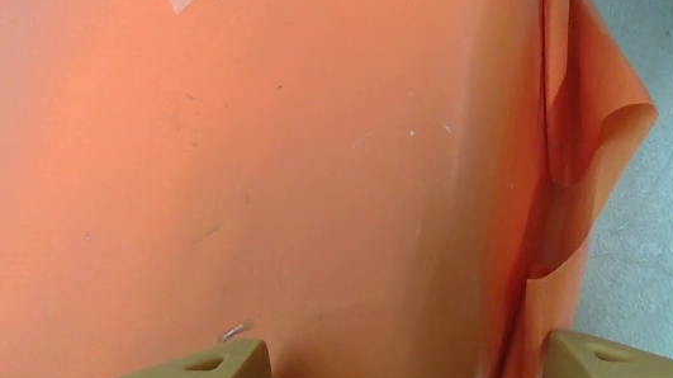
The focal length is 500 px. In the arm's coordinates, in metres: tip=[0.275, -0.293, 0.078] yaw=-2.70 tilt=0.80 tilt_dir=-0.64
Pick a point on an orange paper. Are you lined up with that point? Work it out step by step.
Orange paper: at (359, 154)
Going straight down, the gripper lands at: (404, 356)
Error right in the picture ≈ -0.010 m
Error up in the picture ≈ 0.040 m
Picture right, in the arm's axes = (cos(yaw), sin(yaw)) = (cos(-2.70), sin(-2.70)) = (-0.904, -0.427)
Picture up, in the arm's axes = (-sin(yaw), cos(yaw)) = (0.427, -0.904)
Move = error right · picture right + error up · picture up = -0.010 · (-0.904, -0.427) + 0.040 · (0.427, -0.904) = (0.026, -0.032) m
Goal = tip + move = (0.275, -0.293) + (0.026, -0.032) = (0.301, -0.325) m
Length of the move = √(0.026² + (-0.032)²) = 0.041 m
Lined up (within 0.02 m)? 0.041 ≥ 0.02, so no
